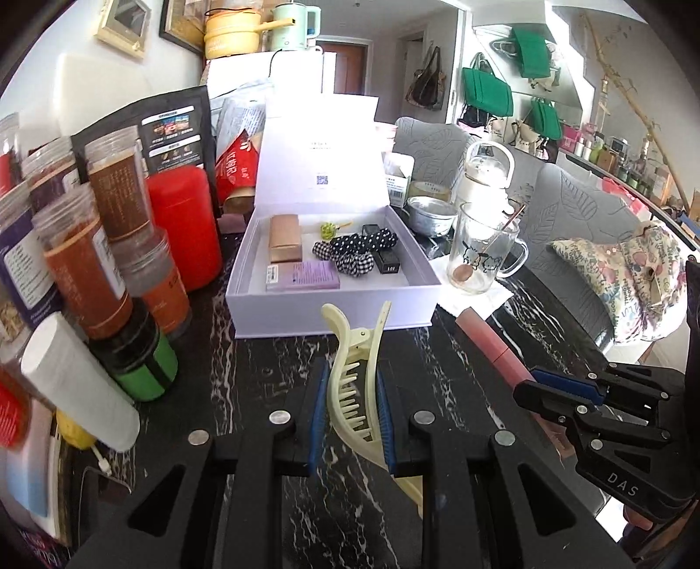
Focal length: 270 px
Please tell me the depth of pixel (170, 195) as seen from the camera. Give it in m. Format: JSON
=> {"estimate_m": 0.234}
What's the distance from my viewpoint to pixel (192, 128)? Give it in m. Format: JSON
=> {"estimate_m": 0.300}
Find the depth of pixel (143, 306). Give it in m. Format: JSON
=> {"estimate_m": 0.190}
